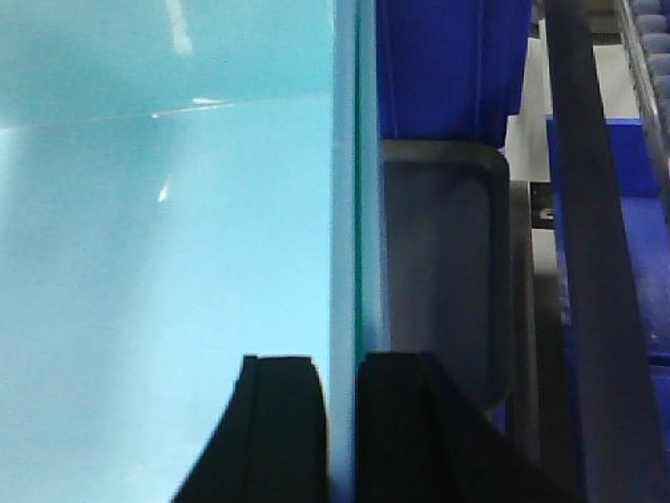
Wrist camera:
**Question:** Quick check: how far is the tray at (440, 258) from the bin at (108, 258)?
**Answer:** 26 centimetres.

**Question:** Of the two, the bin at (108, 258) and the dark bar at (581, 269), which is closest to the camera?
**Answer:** The bin.

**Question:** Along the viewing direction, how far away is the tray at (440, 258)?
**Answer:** 45 centimetres.

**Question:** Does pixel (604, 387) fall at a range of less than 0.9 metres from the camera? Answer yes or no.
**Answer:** Yes.

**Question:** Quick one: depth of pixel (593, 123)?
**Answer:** 52 centimetres.

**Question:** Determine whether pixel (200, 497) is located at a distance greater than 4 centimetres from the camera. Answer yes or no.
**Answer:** Yes.

